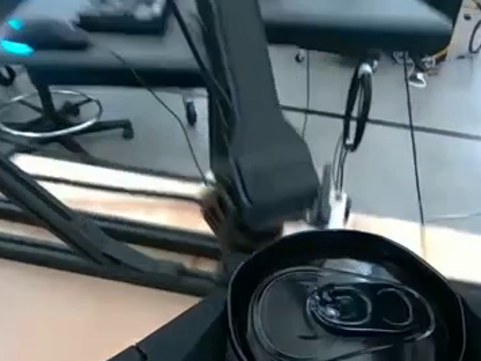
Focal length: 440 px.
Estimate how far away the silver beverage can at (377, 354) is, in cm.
9.4
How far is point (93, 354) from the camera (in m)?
0.378
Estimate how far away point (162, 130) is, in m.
2.043
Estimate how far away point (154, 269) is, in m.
0.427
